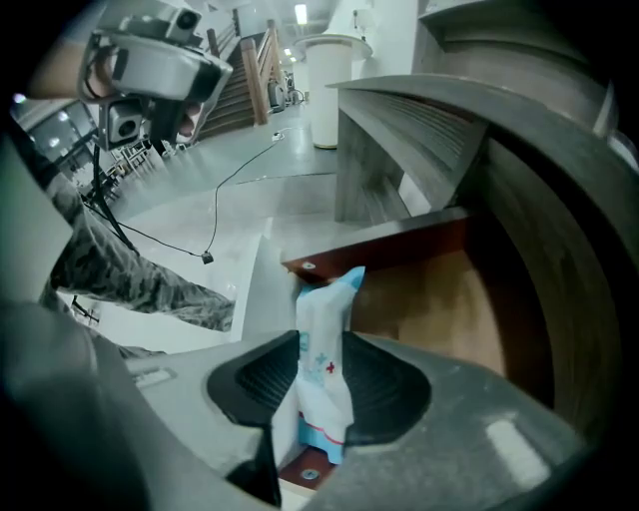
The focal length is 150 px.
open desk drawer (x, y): (439, 298)
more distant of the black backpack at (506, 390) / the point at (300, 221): not in view
